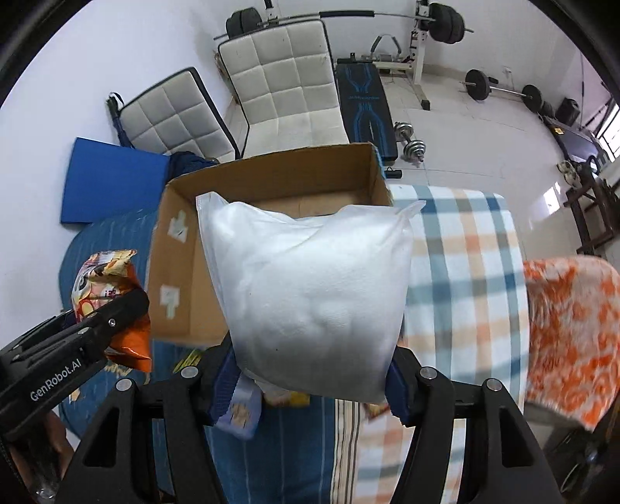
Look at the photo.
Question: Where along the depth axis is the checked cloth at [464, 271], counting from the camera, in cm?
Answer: roughly 32.4 cm

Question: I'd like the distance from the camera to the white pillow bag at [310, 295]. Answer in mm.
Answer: roughly 87 mm

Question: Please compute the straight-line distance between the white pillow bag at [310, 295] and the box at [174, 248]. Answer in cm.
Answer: roughly 35.7 cm

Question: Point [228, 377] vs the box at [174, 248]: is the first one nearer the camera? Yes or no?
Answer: yes

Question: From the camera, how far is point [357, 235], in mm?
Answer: roughly 90 mm

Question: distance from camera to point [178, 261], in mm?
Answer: roughly 367 mm

